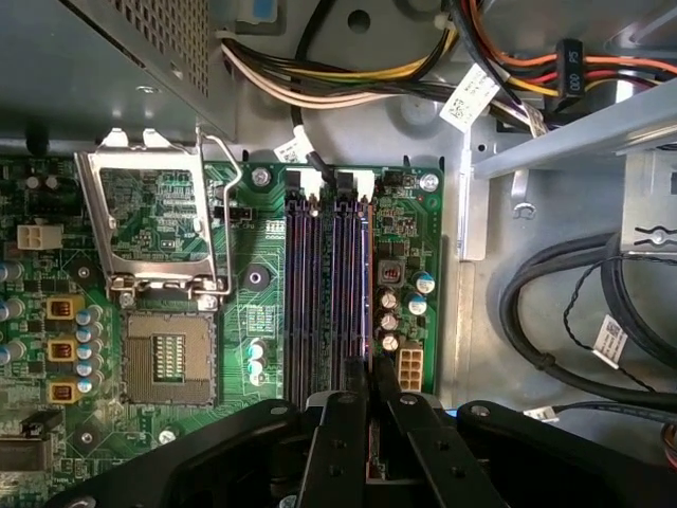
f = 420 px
Would the horizontal pixel coordinate of the centre be smaller than that of the open processor socket? Answer in JSON.
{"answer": "no"}
If this photo were flipped left-to-right, would the ram appear to the left or right of the open processor socket? Answer in JSON.
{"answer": "left"}
